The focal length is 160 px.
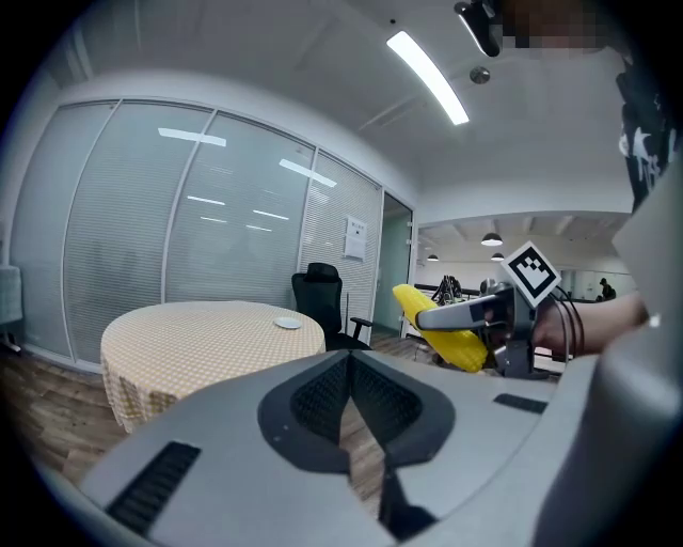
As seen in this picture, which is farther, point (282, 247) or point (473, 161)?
point (473, 161)

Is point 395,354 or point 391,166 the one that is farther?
point 391,166

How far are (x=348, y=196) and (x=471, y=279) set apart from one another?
10.555 ft

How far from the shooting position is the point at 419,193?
2.782m

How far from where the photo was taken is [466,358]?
0.162m

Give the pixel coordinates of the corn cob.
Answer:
(442,331)

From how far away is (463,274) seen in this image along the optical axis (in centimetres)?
316.6

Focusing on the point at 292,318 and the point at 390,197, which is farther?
the point at 390,197

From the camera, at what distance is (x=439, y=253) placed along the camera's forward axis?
11.714 ft

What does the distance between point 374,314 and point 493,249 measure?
3052mm

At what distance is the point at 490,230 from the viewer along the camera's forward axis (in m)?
2.789

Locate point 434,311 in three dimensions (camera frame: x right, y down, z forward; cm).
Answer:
(10.7, 4.5, 17.4)

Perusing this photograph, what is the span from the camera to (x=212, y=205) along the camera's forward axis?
980mm

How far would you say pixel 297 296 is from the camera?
1.317m

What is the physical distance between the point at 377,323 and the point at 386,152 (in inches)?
116.48

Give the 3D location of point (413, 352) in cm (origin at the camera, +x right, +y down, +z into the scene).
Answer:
(100.6, 114.9, 210.8)

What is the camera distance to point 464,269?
316.4cm

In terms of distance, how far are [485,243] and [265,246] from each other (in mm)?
4157
